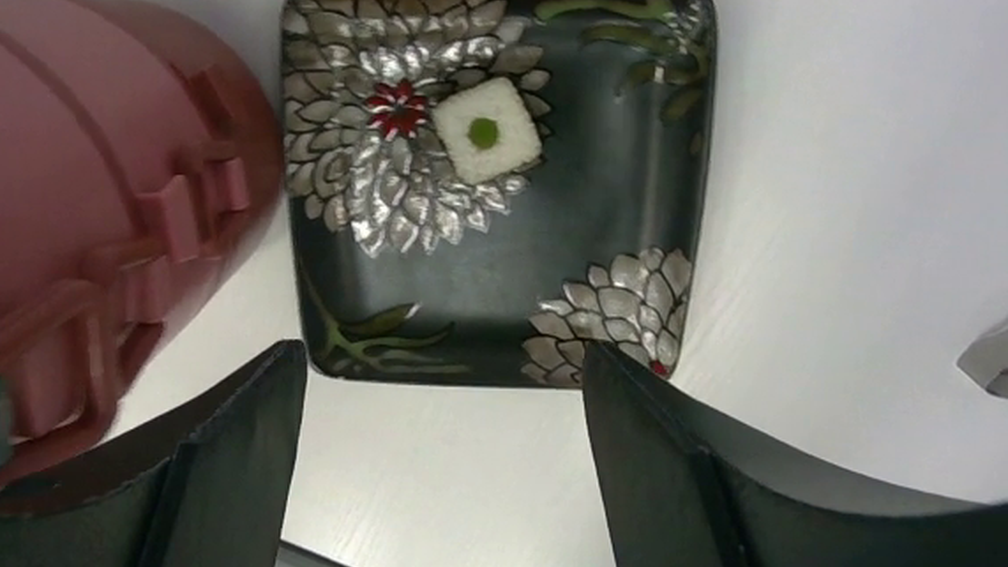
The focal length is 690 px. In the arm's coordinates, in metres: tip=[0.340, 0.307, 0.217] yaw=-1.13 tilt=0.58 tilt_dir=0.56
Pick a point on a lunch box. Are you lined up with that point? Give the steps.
Lunch box: pixel (37, 225)
Spot straight below the gripper: (478, 187)
Error right in the image ≈ -0.091 m
Error up in the image ≈ 0.027 m (measured parallel to the ground, though from here the point appears below the landing spot)
Image right, in the arm's axes = (cos(yaw), sin(yaw)) = (cos(-1.13), sin(-1.13)) = (0.427, -0.904)
Image up, in the arm's axes = (-sin(yaw), cos(yaw)) = (0.904, 0.427)
Move = error right × image right + error up × image up = -0.091 × (0.427, -0.904) + 0.027 × (0.904, 0.427) = (-0.014, 0.094) m
Target = tip + move = (0.340, 0.307) + (-0.014, 0.094) = (0.326, 0.401) m
Length of the move = √((-0.014)² + 0.094²) = 0.095 m
Lined up (within 0.02 m)? 0.095 ≥ 0.02, so no
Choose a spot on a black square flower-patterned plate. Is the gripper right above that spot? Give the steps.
Black square flower-patterned plate: pixel (461, 295)
Spot straight below the gripper: (478, 187)
Error right in the image ≈ -0.009 m
Error up in the image ≈ -0.057 m
Image right, in the arm's axes = (cos(yaw), sin(yaw)) = (cos(-1.13), sin(-1.13)) = (0.427, -0.904)
Image up, in the arm's axes = (-sin(yaw), cos(yaw)) = (0.904, 0.427)
Move = error right × image right + error up × image up = -0.009 × (0.427, -0.904) + (-0.057) × (0.904, 0.427) = (-0.055, -0.016) m
Target = tip + move = (0.340, 0.307) + (-0.055, -0.016) = (0.285, 0.291) m
Length of the move = √((-0.055)² + (-0.016)²) = 0.057 m
Lined up (within 0.02 m)? 0.057 ≥ 0.02, so no
